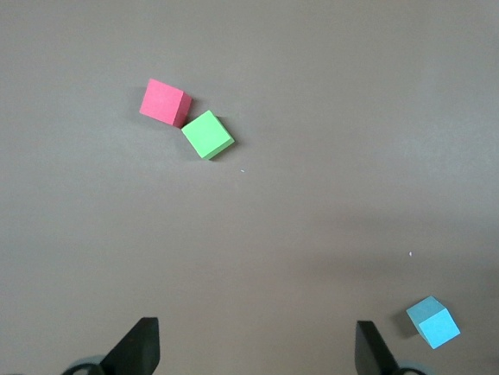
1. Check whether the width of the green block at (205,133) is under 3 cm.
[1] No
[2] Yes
1
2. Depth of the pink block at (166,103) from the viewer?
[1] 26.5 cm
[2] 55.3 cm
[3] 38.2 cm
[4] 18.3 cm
2
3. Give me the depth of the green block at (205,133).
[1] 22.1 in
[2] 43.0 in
1
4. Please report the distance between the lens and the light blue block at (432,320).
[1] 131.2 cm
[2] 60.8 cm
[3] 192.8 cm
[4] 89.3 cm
2
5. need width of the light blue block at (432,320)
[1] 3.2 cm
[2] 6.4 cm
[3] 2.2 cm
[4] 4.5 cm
2
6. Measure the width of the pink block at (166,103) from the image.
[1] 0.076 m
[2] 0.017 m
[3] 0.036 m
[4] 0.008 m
1
